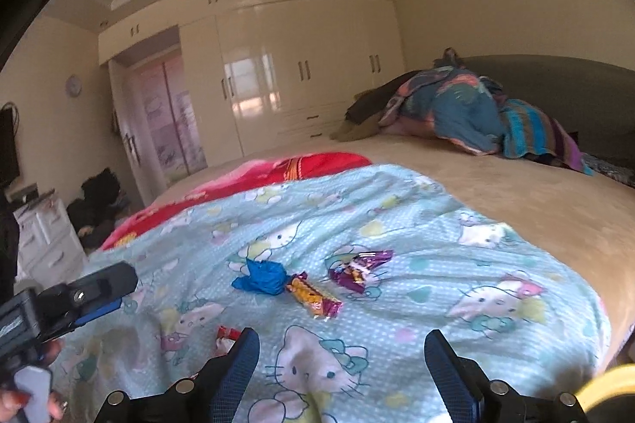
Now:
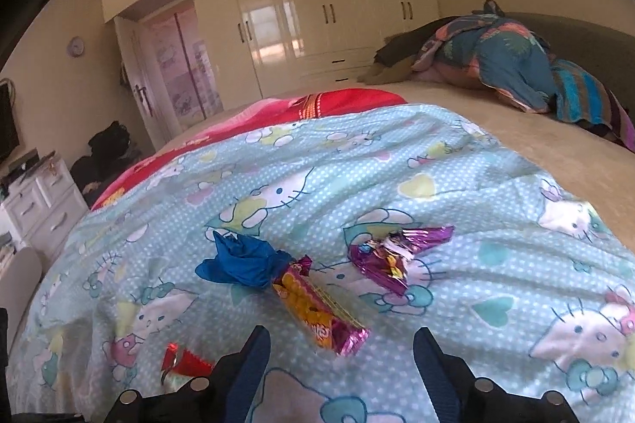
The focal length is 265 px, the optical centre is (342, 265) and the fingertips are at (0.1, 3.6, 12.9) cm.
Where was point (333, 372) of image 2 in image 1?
[324, 328]
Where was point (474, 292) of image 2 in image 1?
[406, 286]
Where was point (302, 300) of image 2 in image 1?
[304, 291]
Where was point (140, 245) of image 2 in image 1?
[178, 272]
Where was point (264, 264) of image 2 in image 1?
[279, 277]
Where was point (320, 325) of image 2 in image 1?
[316, 302]
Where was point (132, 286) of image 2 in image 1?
[176, 298]
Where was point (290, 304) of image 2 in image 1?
[298, 294]
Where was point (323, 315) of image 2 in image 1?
[317, 296]
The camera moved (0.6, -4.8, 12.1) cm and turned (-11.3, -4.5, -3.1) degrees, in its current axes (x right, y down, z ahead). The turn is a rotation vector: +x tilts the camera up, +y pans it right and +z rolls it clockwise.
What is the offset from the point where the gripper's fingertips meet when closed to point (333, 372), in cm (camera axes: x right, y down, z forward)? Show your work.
Match in image 1: (324, 328)
Lens distortion: small
Corrected for the turn = (324, 328) rotated by (11.3, 4.5, 3.1) degrees = (343, 274)
Disparity in y = 274 − 372 = -98 px
Pixels from centre = 274 − 265 = 9 px
Depth = (focal length × move down − pixels from centre × move ahead) / disparity = (265 × (-4.8) − 9 × 12.1) / (-98) = (-1272 − 108.9) / (-98) = -1380.9 / (-98) = 14.1 cm
Right of the camera ≈ -0.5 cm
Down from the camera ≈ 6.1 cm
From the fingertips = (right, down, depth) − fingertips = (-0.5, 6.1, 14.1) − (0.1, 3.6, 12.9) = (-0.6, 2.5, 1.2) cm
Between the fingers? no
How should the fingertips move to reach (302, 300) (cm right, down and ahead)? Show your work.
Match in image 1: (304, 291)
Lens distortion: small
Corrected for the turn = (304, 291) rotated by (11.3, 4.5, 3.1) degrees = (325, 237)
Disparity in y = 237 − 300 = -63 px
Pixels from centre = 237 − 265 = -28 px
Depth = (focal length × move down − pixels from centre × move ahead) / disparity = (265 × (-4.8) − (-28) × 12.1) / (-63) = (-1272 − (-338.8)) / (-63) = -933.2 / (-63) = 14.8 cm
Right of the camera = (x − centre x) × depth / focal length = (302 − 342) × 14.8 / 265 = -2.2 cm
Down from the camera = (y − centre y) × depth / focal length = (300 − 265) × 14.8 / 265 = 2.0 cm
From the fingertips = (right, down, depth) − fingertips = (-2.2, 2.0, 14.8) − (0.1, 3.6, 12.9) = (-2.3, -1.6, 1.9) cm
Between the fingers? no
